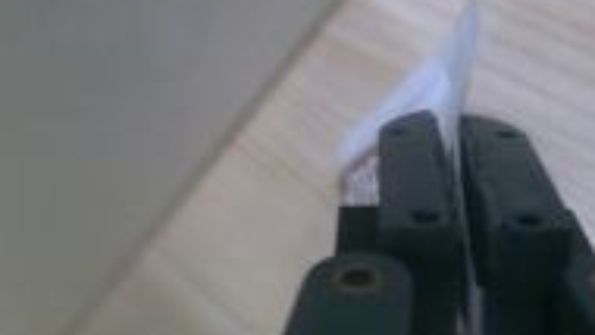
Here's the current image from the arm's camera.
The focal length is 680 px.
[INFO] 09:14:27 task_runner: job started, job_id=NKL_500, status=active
Question: Estimate the real-world distance between the spot at pixel (161, 324) and the thin white packet @ (446, 76). Use a full sentence.
Answer: Between the spot at pixel (161, 324) and the thin white packet @ (446, 76), the distance is 2.9 inches.

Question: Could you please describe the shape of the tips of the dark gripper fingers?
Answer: The tips of the gripper fingers are rounded.

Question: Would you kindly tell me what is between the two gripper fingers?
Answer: A thin white item, which looks like a paper packet, is between the two gripper fingers.

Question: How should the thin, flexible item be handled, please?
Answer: It would be best to hold it with a light, steady grip so that it doesn't crumple or tear.

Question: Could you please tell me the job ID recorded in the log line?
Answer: The job ID recorded in the log line is NKL_500.

